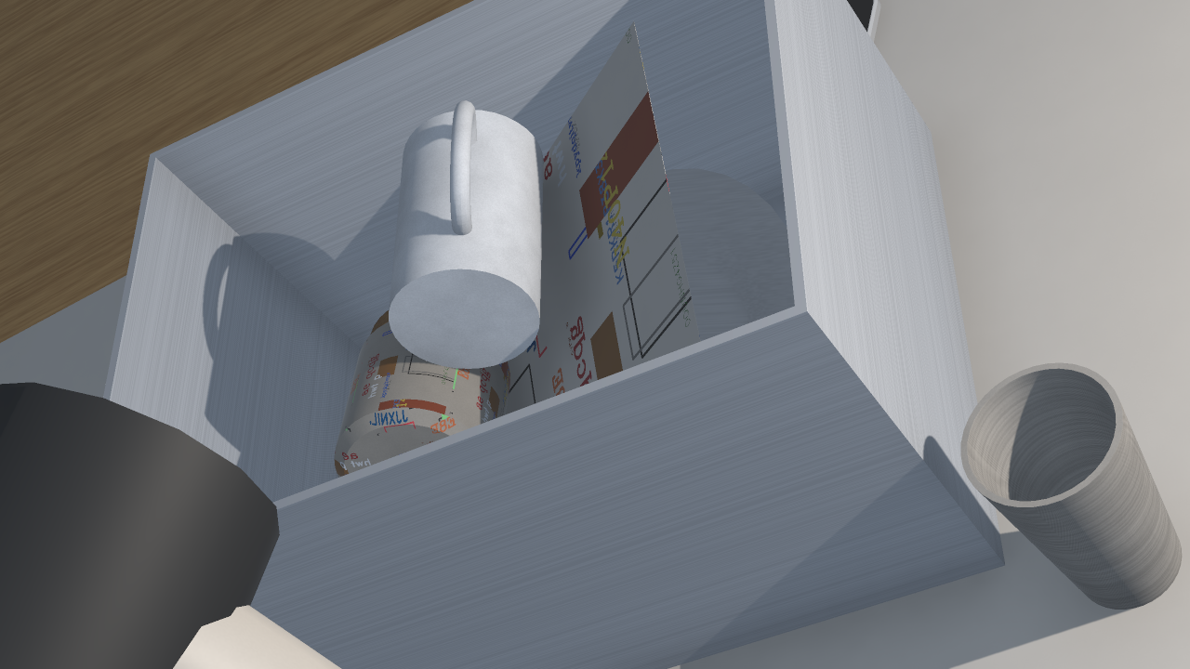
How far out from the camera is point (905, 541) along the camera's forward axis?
0.935m

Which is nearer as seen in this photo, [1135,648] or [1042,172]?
[1135,648]

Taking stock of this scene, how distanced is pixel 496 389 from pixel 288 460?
184 millimetres

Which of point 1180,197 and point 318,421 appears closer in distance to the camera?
point 1180,197

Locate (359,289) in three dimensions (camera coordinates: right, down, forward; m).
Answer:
(-0.148, -0.028, 1.238)

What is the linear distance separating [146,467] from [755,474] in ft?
1.550

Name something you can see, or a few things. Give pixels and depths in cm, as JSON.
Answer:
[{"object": "mug", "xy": [469, 240], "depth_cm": 97.6}]

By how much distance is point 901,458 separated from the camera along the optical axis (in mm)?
885

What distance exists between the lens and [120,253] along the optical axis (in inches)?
113.88

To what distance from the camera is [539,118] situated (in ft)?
3.697

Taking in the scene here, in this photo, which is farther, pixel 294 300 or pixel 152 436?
pixel 294 300

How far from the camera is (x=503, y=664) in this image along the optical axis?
1.019 meters

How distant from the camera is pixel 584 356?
1.003m

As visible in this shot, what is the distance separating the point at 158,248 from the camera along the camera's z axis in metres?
1.118

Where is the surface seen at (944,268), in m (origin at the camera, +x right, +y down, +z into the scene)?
(0.187, -0.036, 1.055)

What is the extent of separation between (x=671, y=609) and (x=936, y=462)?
16.1cm

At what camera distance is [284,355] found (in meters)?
1.197

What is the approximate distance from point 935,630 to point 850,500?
3.62 inches
